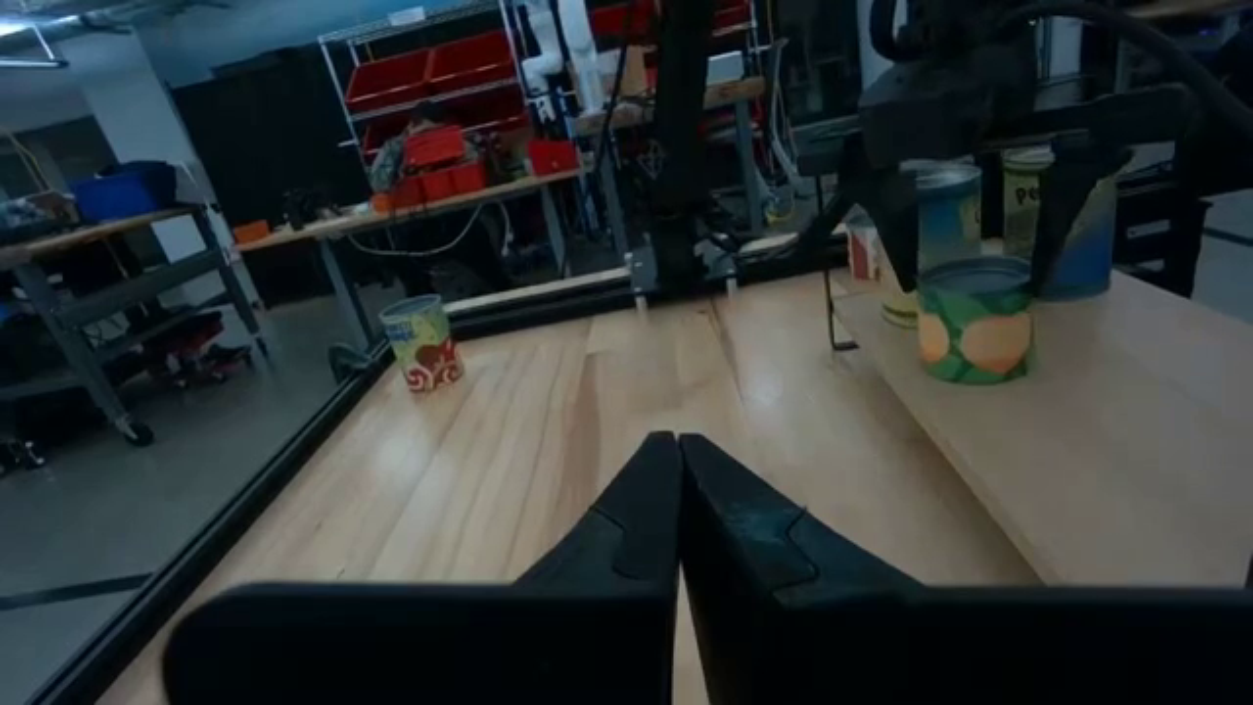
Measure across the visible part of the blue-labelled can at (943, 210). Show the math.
Actual span ≈ 4.4 cm
Edges: (918, 215), (980, 205)
Span in pixels = sqrt((980 - 918)^2 + (215 - 205)^2) = 63 px
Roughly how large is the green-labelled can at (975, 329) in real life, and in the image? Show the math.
Actual span ≈ 7.4 cm
Edges: (975, 259), (975, 382)
Span in pixels = 382 - 259 = 123 px
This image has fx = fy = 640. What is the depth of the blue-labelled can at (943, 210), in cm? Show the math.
Depth = focal length * actual span / span in pixels = 640 * 4.4 / 63 = 44.7 cm
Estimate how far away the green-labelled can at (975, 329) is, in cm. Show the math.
Depth = focal length * actual span / span in pixels = 640 * 7.4 / 123 = 38.5 cm
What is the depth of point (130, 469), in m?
2.640
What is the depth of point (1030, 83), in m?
0.312
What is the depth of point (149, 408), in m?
3.314
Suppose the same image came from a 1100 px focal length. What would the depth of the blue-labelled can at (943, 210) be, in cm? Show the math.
Depth = focal length * actual span / span in pixels = 1100 * 4.4 / 63 = 76.8 cm
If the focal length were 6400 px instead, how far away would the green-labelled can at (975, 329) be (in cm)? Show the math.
Depth = focal length * actual span / span in pixels = 6400 * 7.4 / 123 = 385.0 cm
